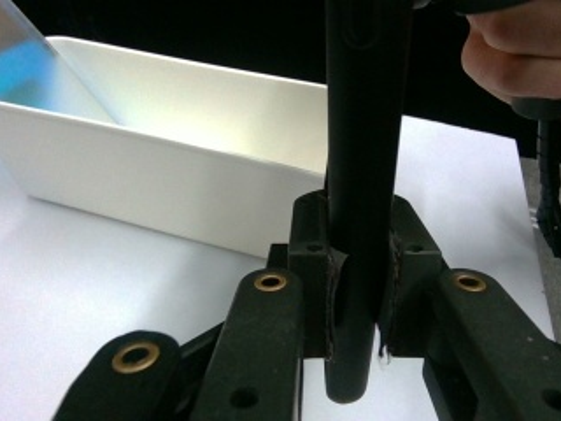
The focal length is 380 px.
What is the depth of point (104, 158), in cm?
23.7
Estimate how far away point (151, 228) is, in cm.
28.5
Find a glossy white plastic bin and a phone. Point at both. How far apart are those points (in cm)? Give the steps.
Glossy white plastic bin: at (202, 165), depth ~ 21.8 cm
Phone: at (4, 65), depth ~ 26.1 cm
Offset in the image plane ~ 16.7 cm
Depth offset = 26.1 - 21.8 = 4.3 cm
Distance = sqrt(offset in the image plane**2 + depth offset**2) = sqrt(16.7**2 + 4.3**2) = 17.2 cm
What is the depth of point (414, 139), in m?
0.40
